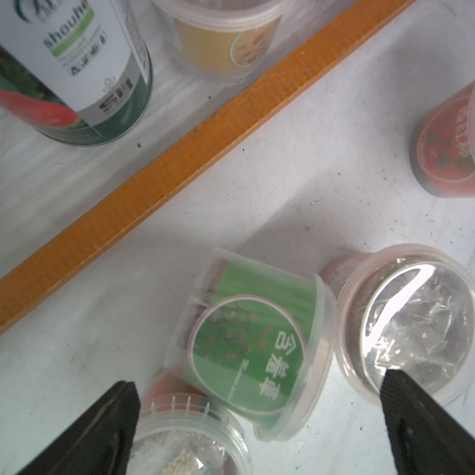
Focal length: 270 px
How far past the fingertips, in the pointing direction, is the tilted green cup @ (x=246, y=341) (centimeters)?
around 1.9 cm
